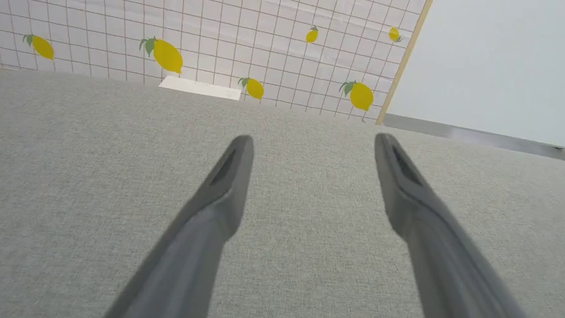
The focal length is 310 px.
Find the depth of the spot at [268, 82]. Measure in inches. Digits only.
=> 36.1
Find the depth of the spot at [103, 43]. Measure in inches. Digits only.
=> 33.3
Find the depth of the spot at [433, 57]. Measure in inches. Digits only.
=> 39.8
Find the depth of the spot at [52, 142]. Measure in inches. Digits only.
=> 11.2
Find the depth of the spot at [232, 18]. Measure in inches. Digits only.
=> 31.6
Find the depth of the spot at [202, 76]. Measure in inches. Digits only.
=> 35.6
